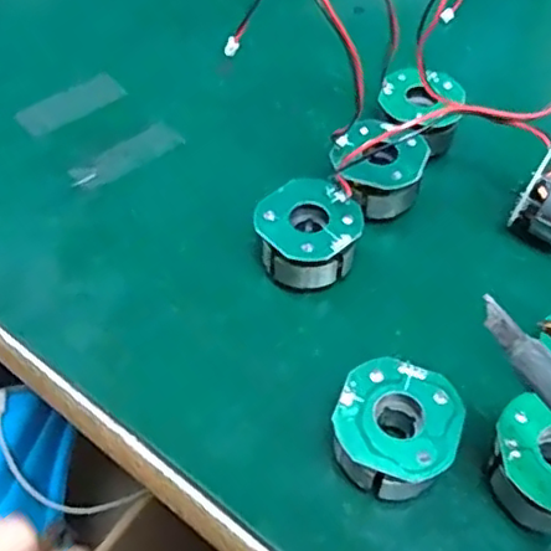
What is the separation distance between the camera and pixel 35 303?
0.730ft

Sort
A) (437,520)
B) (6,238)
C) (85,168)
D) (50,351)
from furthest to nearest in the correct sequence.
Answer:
(85,168) > (6,238) > (50,351) > (437,520)

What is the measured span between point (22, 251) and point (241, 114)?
0.098m

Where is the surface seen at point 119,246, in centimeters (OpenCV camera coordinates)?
(-5.1, -1.0, 23.7)

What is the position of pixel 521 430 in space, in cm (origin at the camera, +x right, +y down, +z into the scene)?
(6.1, 3.8, 17.5)

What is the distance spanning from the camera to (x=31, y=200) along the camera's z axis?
24.7 centimetres

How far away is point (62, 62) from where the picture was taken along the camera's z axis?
0.299 meters

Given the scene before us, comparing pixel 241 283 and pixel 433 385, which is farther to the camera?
pixel 241 283

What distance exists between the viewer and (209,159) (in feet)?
0.872

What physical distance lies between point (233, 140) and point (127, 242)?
0.062m

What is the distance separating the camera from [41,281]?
0.227 metres

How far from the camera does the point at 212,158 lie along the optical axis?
26.6cm

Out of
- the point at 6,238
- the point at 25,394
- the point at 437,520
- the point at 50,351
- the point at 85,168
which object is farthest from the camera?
the point at 25,394

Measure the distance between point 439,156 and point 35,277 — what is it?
14.8 cm

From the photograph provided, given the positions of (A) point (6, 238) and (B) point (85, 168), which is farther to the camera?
(B) point (85, 168)

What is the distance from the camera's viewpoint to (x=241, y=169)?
10.37 inches

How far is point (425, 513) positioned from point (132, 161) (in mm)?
159

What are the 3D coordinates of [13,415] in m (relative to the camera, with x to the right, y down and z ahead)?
(-0.200, 0.106, 0.563)

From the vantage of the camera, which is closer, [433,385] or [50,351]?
[433,385]

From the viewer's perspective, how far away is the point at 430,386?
0.600 ft

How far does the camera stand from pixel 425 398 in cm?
18.1

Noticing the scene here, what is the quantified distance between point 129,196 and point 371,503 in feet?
0.438

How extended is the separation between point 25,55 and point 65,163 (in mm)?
72
